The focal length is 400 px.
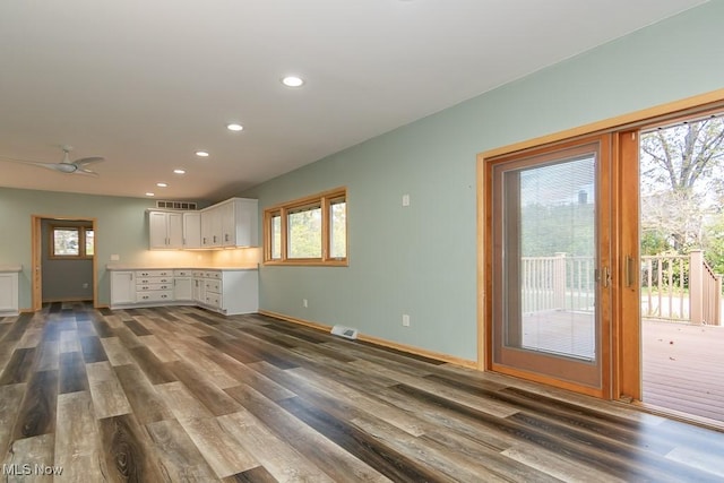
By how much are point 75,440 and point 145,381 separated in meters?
1.08

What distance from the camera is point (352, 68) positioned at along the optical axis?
9.93ft

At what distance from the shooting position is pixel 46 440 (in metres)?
2.21

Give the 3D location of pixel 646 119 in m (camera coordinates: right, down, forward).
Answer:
(1.81, -0.78, 2.52)

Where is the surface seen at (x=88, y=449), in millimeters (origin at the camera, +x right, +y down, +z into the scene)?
(-1449, 1104, 2107)

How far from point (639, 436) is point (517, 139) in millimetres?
2197

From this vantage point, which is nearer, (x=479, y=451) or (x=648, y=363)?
(x=479, y=451)

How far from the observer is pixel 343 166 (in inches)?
210

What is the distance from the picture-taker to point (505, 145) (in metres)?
3.34

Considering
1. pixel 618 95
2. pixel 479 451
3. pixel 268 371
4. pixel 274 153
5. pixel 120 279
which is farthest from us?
pixel 120 279

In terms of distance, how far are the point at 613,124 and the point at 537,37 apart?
0.77m

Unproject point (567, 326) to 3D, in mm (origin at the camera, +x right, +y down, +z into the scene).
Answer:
(1576, 651, 3049)

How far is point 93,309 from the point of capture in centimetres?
822

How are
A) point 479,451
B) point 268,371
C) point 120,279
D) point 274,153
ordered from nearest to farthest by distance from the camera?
point 479,451, point 268,371, point 274,153, point 120,279

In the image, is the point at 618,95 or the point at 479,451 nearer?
the point at 479,451

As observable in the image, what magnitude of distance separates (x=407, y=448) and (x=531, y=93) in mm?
2744

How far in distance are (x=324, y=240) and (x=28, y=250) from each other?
21.1 feet

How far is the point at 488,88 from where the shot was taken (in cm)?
342

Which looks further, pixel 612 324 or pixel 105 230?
pixel 105 230

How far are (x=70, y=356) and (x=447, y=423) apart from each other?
13.1 ft

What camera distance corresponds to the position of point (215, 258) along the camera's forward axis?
951cm

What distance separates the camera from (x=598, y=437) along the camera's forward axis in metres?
2.20

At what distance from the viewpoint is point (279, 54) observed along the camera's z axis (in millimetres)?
2797
